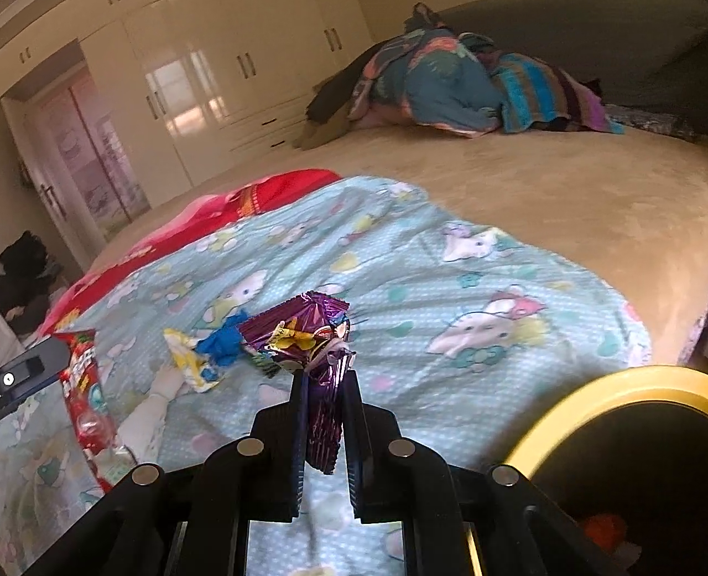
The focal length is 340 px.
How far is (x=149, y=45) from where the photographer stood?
179.4cm

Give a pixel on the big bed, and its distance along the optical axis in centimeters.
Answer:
(577, 200), 46.9 centimeters

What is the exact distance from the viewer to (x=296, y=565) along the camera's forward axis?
0.18 m

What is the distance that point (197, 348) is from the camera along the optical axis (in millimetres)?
329

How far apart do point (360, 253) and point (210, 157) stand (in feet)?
8.38

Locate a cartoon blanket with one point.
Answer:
[494,289]

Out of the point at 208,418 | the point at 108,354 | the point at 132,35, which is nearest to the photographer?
the point at 208,418

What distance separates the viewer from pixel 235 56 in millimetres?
2156

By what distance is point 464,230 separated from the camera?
417 millimetres

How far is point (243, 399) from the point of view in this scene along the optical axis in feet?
0.96

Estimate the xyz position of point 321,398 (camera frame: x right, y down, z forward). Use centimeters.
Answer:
(-1.1, 3.9, 11.5)

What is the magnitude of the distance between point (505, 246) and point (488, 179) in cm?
31.9

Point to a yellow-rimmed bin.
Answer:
[660, 378]

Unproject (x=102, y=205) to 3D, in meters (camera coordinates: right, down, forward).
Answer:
(-2.642, -0.906, 2.808)

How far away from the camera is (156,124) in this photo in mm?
2127

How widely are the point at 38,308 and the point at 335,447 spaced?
2095 mm

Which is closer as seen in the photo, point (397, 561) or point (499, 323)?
point (397, 561)

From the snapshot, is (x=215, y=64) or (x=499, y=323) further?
(x=215, y=64)

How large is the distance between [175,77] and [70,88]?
59.60 inches

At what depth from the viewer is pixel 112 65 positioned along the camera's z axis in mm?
1716

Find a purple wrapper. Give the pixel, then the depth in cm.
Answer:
(322, 405), 11.5 cm
